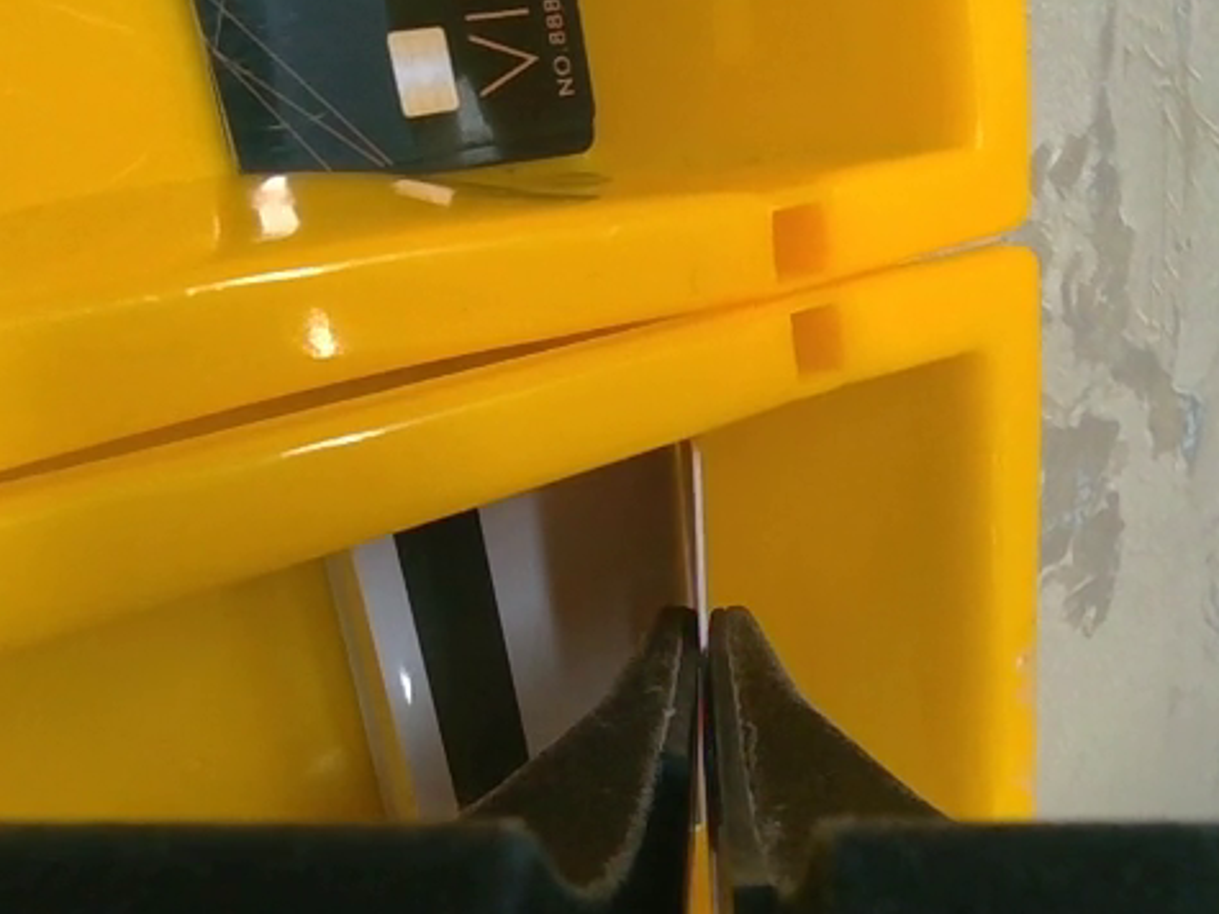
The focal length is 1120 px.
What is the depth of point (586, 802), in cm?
8.2
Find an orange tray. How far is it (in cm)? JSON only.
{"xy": [373, 391], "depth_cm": 8.5}
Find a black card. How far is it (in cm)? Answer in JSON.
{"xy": [373, 3], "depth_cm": 14.6}
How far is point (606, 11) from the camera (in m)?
0.16
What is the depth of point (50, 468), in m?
0.07
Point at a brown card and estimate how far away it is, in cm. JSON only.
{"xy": [555, 594], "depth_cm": 16.8}
